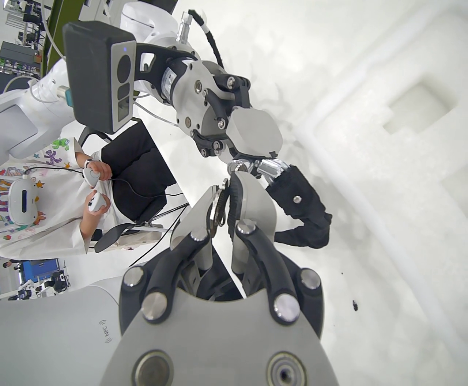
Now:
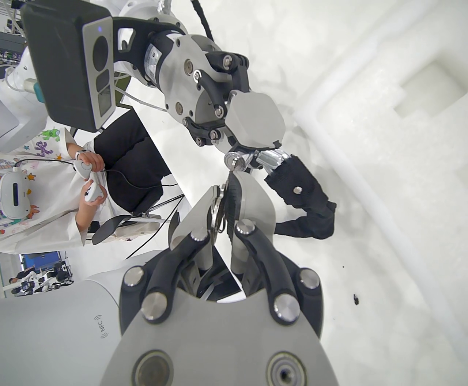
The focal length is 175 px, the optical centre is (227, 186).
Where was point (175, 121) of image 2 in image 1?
[183, 134]
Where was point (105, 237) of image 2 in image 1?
[107, 246]
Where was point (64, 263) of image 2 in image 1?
[62, 272]
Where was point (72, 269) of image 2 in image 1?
[70, 279]
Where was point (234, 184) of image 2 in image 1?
moved
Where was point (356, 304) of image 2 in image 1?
[355, 310]
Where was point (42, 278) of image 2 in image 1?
[39, 287]
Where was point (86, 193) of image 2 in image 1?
[90, 203]
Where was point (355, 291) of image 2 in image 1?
[354, 297]
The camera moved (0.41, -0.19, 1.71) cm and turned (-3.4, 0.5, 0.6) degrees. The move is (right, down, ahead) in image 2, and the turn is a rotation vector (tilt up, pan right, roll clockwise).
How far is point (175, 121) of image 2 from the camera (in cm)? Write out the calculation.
In image 1: (183, 134)
Lens distortion: small
Without the rotation = (183, 134) rotated by (3.4, -0.5, -0.6) degrees = (180, 123)
Shift in x = 180 - 175 = 5 px, too small to triangulate
Estimated depth ≈ 39.0 cm
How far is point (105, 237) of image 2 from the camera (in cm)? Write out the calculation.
In image 1: (107, 246)
Lens distortion: small
Without the rotation = (107, 246) rotated by (3.4, -0.5, -0.6) degrees = (108, 236)
Shift in x = 108 - 105 = 3 px, too small to triangulate
Estimated depth ≈ 69.7 cm
